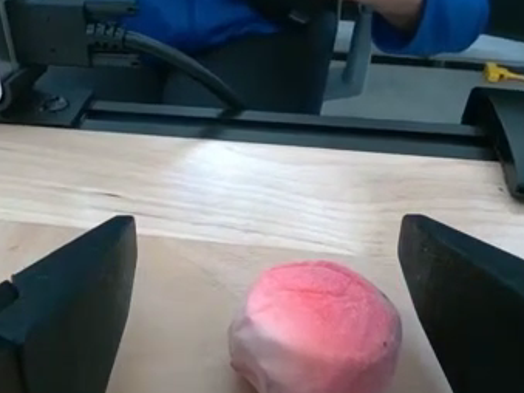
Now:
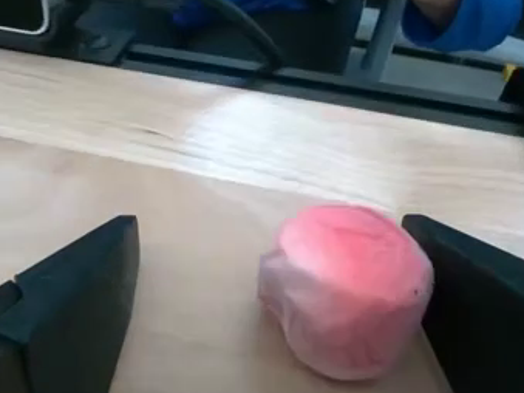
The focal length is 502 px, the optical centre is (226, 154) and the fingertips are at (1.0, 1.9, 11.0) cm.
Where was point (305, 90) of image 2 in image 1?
[265, 133]
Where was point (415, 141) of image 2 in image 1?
[376, 177]
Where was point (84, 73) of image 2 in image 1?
[43, 138]
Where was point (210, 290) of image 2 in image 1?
[184, 362]
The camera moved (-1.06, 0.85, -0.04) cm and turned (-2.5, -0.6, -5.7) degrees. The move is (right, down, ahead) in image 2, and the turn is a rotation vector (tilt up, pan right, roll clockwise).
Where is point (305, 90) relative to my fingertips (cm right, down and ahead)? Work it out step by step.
Same point in image 1: (265, 133)
Lens distortion: small
Without the rotation = (265, 133) rotated by (2.5, 0.6, 5.7) degrees = (273, 115)
Parallax in x = 273 − 305 = -32 px
Pixels from centre = 273 − 226 = 47 px
Depth = (focal length × move right − pixels from centre × move ahead) / parallax = (502 × (-1.06) − 47 × (-0.04)) / (-32) = (-532.12 − (-1.88)) / (-32) = -530.24 / (-32) = 16.6 cm
Right of the camera = (x − centre x) × depth / focal length = (305 − 226) × 16.6 / 502 = 2.6 cm
Down from the camera = (y − centre y) × depth / focal length = (90 − 154) × 16.6 / 502 = -2.1 cm
From the fingertips = (right, down, depth) − fingertips = (2.6, -2.1, 16.6) − (1.0, 1.9, 11.0) = (1.6, -4.0, 5.6) cm
If I closed now, would that point be between the fingertips? no
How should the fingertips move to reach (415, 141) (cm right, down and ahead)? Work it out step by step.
Same point in image 1: (376, 177)
Lens distortion: small
Without the rotation = (376, 177) rotated by (2.5, 0.6, 5.7) degrees = (380, 170)
Parallax in x = 380 − 415 = -35 px
Pixels from centre = 380 − 226 = 154 px
Depth = (focal length × move right − pixels from centre × move ahead) / parallax = (502 × (-1.06) − 154 × (-0.04)) / (-35) = (-532.12 − (-6.16)) / (-35) = -525.96 / (-35) = 15.0 cm
Right of the camera = (x − centre x) × depth / focal length = (415 − 226) × 15.0 / 502 = 5.6 cm
Down from the camera = (y − centre y) × depth / focal length = (141 − 154) × 15.0 / 502 = -0.4 cm
From the fingertips = (right, down, depth) − fingertips = (5.6, -0.4, 15.0) − (1.0, 1.9, 11.0) = (4.6, -2.3, 4.0) cm
If I closed now, would that point be between the fingertips? no
